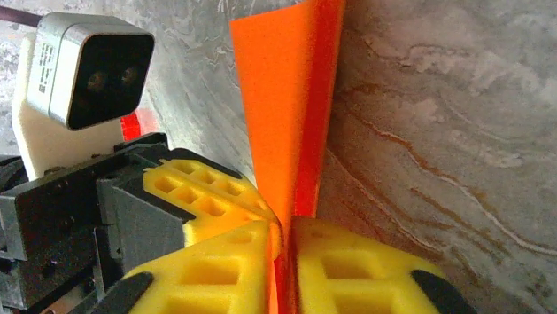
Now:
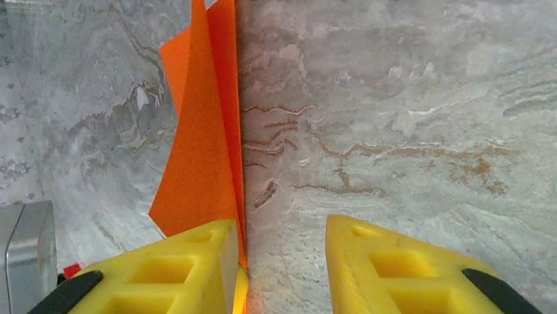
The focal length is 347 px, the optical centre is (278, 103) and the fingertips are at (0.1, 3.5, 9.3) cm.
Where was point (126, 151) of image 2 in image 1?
[178, 42]
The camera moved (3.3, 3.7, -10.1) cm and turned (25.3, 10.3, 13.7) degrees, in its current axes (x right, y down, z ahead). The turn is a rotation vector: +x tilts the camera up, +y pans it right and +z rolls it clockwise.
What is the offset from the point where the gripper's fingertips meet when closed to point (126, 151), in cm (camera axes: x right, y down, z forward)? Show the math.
In image 1: (178, 42)
Lens distortion: small
Without the rotation = (178, 42) rotated by (-25.3, -10.3, -13.7) degrees = (107, 236)
Disparity in y = 236 - 151 = 85 px
Pixels from centre = 236 - 103 = 133 px
Depth = (focal length * move down - pixels from centre * move ahead) / disparity = (347 * 3.7 - 133 * (-10.1)) / 85 = (1283.9 - (-1343.3)) / 85 = 2627.2 / 85 = 30.9 cm
Right of the camera = (x - centre x) * depth / focal length = (126 - 278) * 30.9 / 347 = -13.5 cm
Down from the camera = (y - centre y) * depth / focal length = (151 - 103) * 30.9 / 347 = 4.3 cm
Offset = (right, down, depth) - fingertips = (-13.5, 4.3, 30.9) - (0.1, 3.5, 9.3) = (-13.6, 0.8, 21.6) cm
If I closed now, would that point be between the fingertips? no
